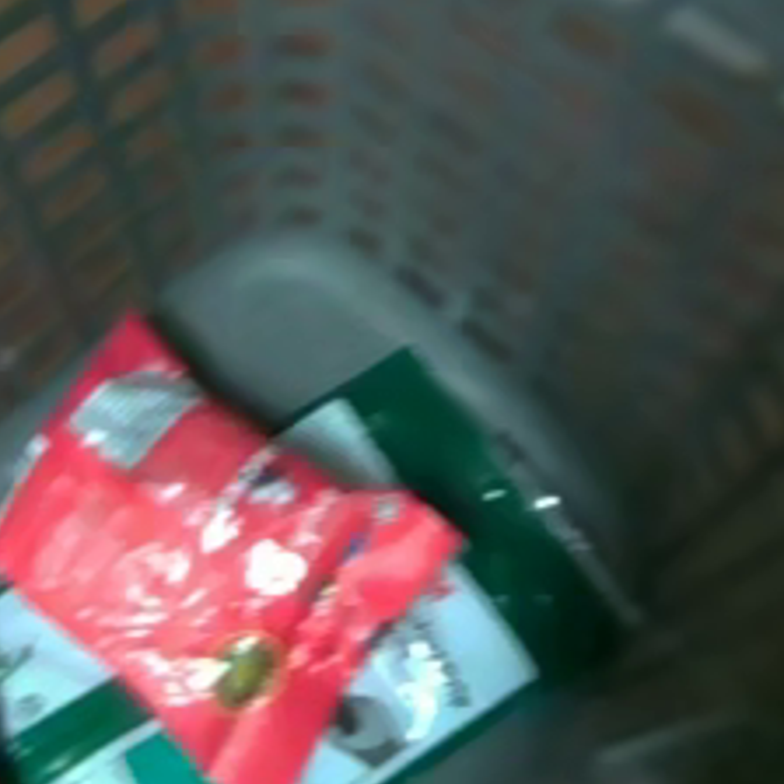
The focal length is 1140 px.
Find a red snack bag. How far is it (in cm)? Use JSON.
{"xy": [229, 572], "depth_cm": 38.2}
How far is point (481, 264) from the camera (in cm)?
41.4
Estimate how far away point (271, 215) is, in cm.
47.6
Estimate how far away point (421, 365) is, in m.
0.463
